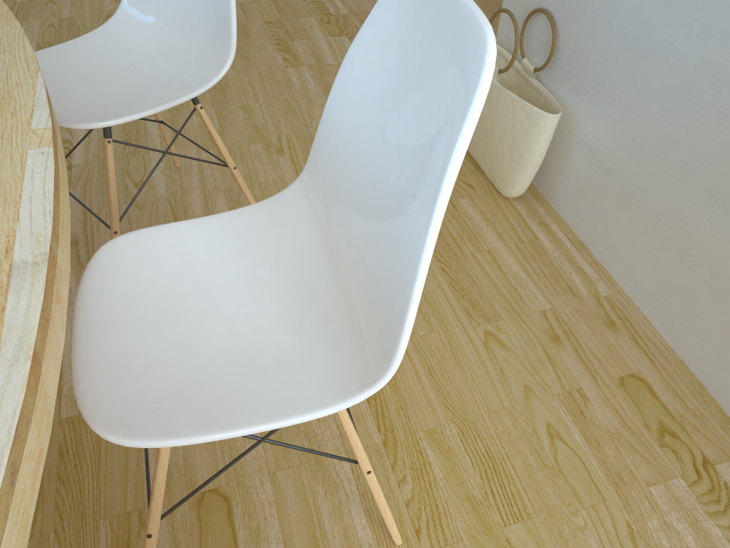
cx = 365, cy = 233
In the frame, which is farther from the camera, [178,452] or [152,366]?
[178,452]

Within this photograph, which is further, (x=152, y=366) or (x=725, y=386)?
(x=725, y=386)

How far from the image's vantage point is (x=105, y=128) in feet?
4.32

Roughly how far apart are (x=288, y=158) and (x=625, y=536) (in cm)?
135

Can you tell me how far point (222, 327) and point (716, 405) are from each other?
3.54 ft

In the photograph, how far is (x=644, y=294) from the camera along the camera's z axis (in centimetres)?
152

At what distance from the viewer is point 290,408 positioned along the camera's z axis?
77cm

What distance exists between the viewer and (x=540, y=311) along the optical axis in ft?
5.02

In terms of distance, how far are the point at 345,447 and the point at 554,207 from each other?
97cm

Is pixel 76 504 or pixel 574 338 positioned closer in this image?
pixel 76 504

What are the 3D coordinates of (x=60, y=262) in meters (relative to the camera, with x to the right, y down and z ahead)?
(-0.31, 0.03, 0.64)

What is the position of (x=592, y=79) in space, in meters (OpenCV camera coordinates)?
(0.56, -0.38, 1.56)

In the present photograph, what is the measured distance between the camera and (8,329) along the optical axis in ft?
1.72

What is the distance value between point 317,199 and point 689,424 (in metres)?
0.92

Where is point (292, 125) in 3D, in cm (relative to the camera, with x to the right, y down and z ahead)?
(-24, -36, 212)

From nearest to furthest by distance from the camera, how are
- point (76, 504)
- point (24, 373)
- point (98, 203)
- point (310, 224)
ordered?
point (24, 373)
point (310, 224)
point (76, 504)
point (98, 203)

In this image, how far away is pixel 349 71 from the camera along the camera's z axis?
2.89ft

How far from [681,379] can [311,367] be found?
3.18ft

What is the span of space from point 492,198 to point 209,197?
82 centimetres

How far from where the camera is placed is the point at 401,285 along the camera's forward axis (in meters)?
0.74

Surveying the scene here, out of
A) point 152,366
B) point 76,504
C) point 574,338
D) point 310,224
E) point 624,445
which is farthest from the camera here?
point 574,338

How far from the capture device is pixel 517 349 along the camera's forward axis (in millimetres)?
1440

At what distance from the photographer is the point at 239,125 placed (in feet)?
6.91
